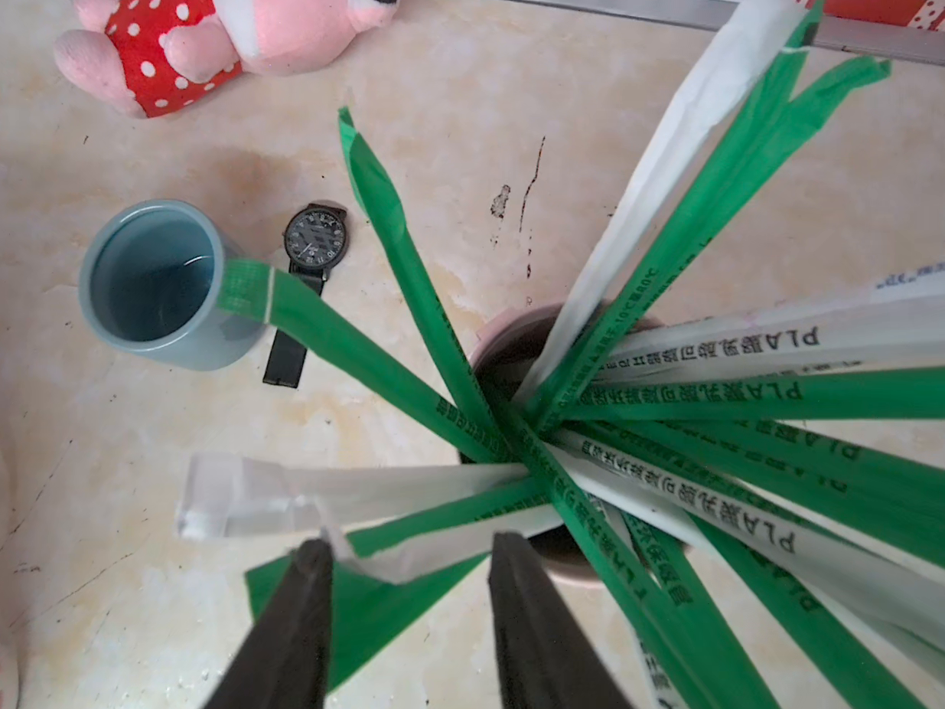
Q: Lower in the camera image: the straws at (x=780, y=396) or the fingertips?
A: The fingertips
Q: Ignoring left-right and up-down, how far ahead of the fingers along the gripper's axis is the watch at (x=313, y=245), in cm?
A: Approximately 24.2 cm
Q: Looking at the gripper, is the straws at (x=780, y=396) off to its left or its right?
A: Right
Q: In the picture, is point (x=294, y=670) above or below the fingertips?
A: Below
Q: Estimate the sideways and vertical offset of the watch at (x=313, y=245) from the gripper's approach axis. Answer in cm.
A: 6.1 cm to the left, 3.5 cm down
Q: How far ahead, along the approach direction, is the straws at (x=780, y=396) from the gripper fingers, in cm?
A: Approximately 5.6 cm
